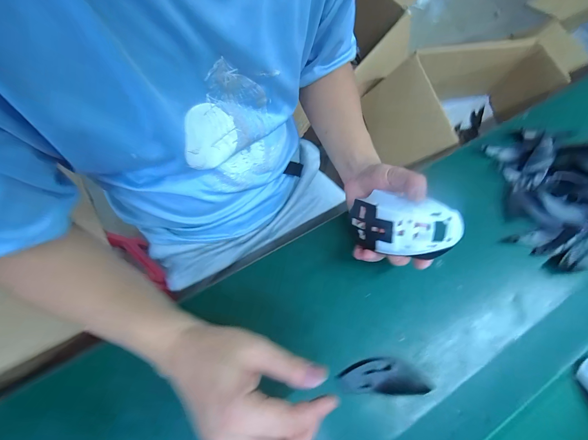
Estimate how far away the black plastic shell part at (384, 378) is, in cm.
29.7
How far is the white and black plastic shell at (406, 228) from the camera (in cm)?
28.5
